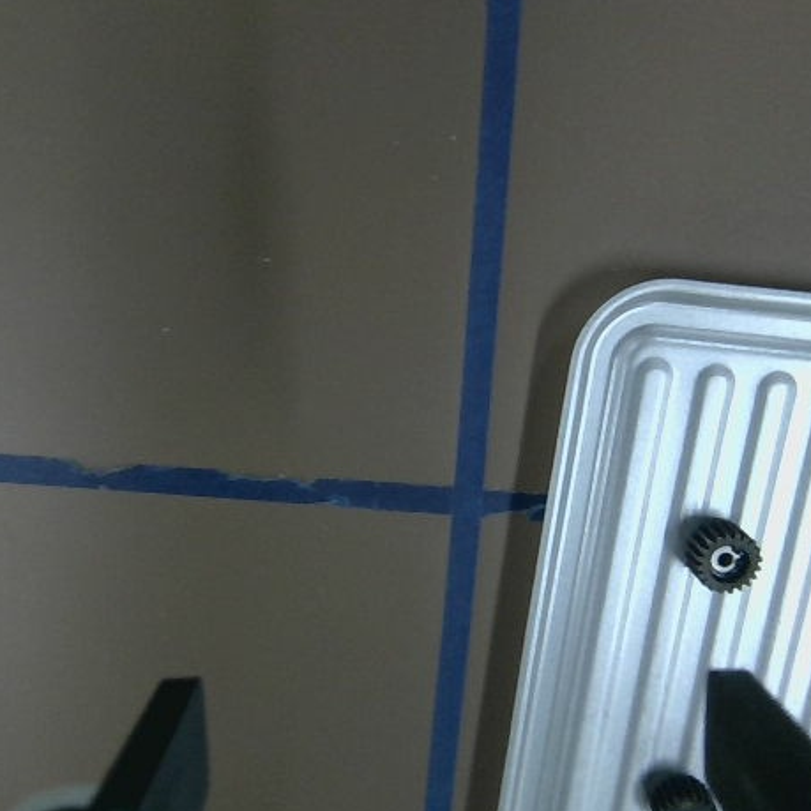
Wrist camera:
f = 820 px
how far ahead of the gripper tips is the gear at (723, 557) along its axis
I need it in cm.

11.2 centimeters

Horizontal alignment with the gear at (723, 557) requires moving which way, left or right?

right

